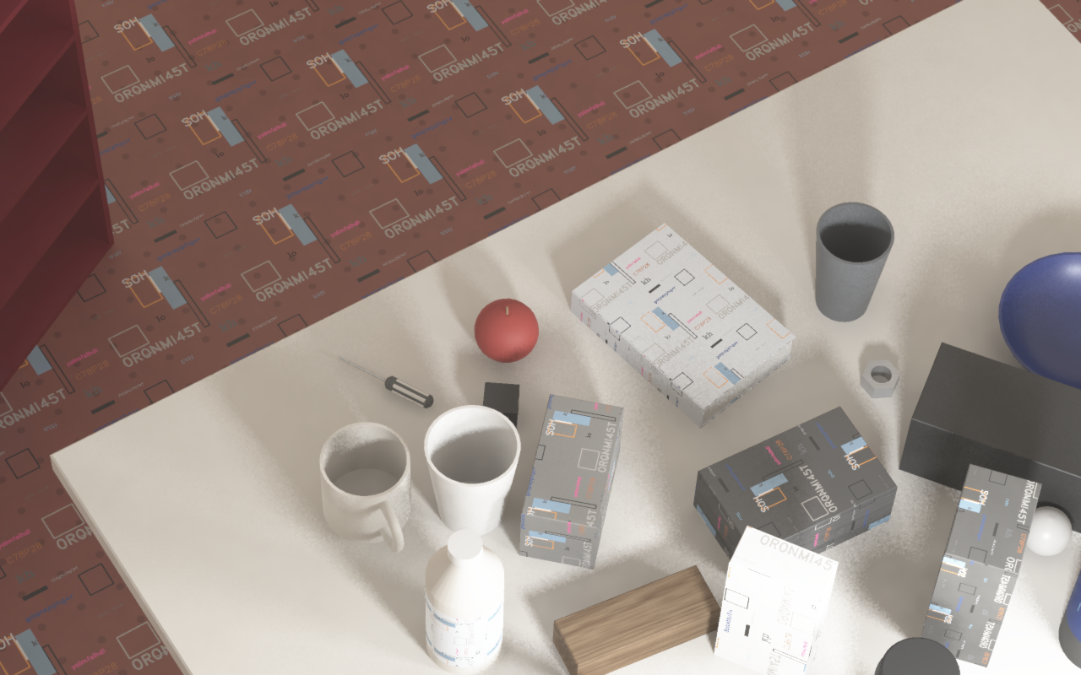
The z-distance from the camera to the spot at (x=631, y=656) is 2.53 m.
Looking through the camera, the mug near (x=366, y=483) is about 2.64 m away.
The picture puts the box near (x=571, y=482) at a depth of 2.56 m.
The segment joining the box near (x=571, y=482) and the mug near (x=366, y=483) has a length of 0.21 m.
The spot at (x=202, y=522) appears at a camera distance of 2.61 m.
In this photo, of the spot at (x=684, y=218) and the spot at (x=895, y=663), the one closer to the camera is the spot at (x=895, y=663).
